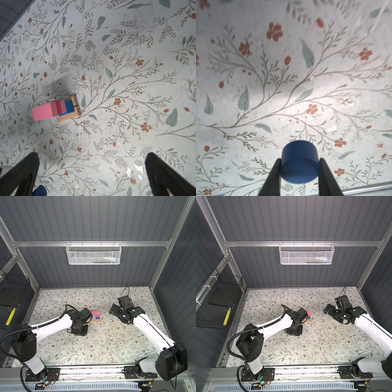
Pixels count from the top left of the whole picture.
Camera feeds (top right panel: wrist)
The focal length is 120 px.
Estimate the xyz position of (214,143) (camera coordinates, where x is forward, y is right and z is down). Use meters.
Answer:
(0.176, -0.116, 0.062)

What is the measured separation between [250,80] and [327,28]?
0.10 m

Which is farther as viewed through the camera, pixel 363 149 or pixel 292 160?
pixel 363 149

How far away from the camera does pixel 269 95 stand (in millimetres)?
149

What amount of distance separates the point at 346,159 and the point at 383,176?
0.09 m

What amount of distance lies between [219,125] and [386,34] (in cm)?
23.2

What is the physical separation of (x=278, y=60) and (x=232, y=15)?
0.06m

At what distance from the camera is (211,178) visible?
0.20 m

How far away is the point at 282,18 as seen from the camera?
119mm

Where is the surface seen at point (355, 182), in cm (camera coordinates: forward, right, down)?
(21.7, 11.9, 15.3)

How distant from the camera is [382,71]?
0.14 metres

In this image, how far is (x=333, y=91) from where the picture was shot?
148mm

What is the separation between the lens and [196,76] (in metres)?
0.14

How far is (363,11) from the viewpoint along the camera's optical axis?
116 mm

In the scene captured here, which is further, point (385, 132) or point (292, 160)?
point (385, 132)

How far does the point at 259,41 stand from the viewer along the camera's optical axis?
0.13m

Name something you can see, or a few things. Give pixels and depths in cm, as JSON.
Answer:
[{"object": "aluminium rail", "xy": [385, 189], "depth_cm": 22.7}, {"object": "dark blue round disc", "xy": [299, 163], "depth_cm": 8.2}]

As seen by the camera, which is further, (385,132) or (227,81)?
(385,132)
